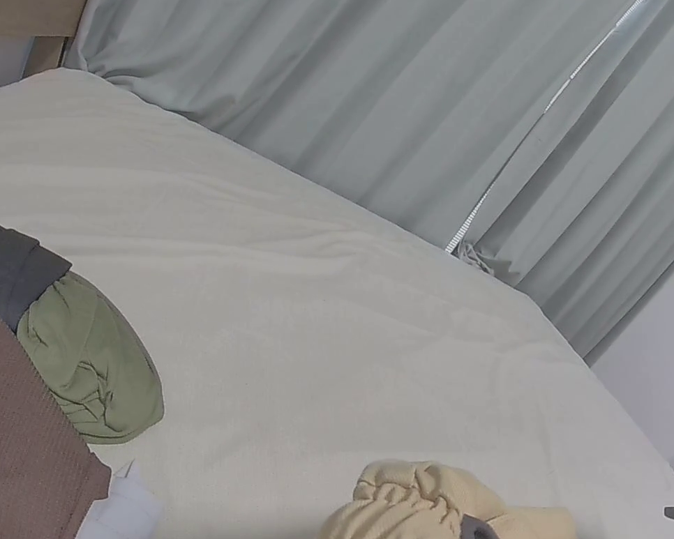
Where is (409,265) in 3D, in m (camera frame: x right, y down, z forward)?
(0.189, -0.013, 0.947)

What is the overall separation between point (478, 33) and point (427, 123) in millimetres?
333

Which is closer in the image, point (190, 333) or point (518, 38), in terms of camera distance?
point (190, 333)

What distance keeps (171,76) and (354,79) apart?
1.712 feet

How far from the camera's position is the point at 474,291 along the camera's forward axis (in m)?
1.097

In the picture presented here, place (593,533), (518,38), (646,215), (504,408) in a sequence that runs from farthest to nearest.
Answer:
(646,215), (518,38), (504,408), (593,533)

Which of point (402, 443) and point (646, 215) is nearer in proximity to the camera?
point (402, 443)

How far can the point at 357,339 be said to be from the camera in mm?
506

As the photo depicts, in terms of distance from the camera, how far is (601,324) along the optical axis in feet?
5.510

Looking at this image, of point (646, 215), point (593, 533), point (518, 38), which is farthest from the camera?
point (646, 215)

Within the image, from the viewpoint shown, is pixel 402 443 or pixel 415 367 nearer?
pixel 402 443

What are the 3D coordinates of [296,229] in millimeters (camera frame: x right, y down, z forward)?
(-82, -81, 744)

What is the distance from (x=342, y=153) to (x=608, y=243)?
1.318m

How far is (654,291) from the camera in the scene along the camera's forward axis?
1.591m

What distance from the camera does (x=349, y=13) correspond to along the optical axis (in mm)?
978

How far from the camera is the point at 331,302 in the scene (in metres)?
0.558

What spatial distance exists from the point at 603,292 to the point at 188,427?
1.958 metres

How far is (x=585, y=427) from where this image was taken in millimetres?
615

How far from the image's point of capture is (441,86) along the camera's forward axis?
1.083 m

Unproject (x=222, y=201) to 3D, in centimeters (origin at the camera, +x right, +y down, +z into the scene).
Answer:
(-20.8, -12.4, 67.5)

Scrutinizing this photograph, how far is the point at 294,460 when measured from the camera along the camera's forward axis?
11.47 inches

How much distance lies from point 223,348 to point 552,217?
1.418 meters

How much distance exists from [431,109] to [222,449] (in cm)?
114.3
